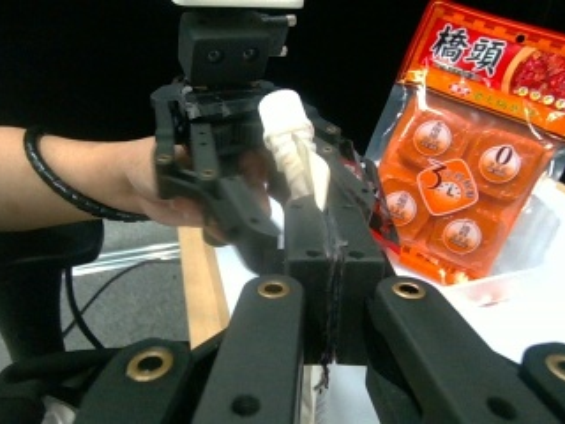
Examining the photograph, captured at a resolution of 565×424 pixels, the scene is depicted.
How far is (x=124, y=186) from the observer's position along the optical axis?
30.6 cm

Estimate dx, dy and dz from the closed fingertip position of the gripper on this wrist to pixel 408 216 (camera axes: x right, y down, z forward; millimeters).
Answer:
(125, -2, 295)

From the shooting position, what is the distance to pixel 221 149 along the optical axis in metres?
0.213

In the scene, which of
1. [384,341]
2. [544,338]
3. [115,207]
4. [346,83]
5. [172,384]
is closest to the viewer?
[172,384]

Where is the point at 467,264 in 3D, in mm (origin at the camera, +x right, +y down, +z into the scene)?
(190, 54, 396)

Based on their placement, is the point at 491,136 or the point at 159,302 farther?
the point at 159,302

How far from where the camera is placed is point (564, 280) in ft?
1.357

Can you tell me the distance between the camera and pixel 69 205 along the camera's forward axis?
1.150 ft

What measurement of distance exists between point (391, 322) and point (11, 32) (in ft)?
3.760

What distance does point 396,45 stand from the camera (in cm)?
117.4

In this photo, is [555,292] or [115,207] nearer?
[115,207]

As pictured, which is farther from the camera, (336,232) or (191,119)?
(191,119)

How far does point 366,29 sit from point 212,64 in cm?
105.8

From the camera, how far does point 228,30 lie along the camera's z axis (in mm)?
195

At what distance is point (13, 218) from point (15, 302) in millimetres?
128

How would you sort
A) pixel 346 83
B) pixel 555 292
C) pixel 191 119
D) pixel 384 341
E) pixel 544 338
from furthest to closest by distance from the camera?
pixel 346 83 → pixel 555 292 → pixel 544 338 → pixel 191 119 → pixel 384 341

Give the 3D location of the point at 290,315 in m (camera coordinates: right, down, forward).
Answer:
(0.001, 0.018, 0.067)

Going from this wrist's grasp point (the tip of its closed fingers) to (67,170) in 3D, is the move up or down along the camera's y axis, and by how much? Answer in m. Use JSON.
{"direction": "up", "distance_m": 0.041}

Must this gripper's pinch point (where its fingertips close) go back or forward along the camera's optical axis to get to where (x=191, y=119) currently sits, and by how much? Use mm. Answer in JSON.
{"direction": "forward", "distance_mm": 85}

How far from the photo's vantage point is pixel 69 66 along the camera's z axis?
0.978m

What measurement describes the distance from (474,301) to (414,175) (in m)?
0.137

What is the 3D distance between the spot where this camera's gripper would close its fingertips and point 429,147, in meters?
0.324

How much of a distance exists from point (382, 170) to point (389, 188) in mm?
21

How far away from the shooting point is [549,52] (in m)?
0.362

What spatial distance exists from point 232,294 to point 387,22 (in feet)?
3.387

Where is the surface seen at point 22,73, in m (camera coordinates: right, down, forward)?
(-0.650, -0.346, 0.945)

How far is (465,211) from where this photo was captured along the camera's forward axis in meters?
0.388
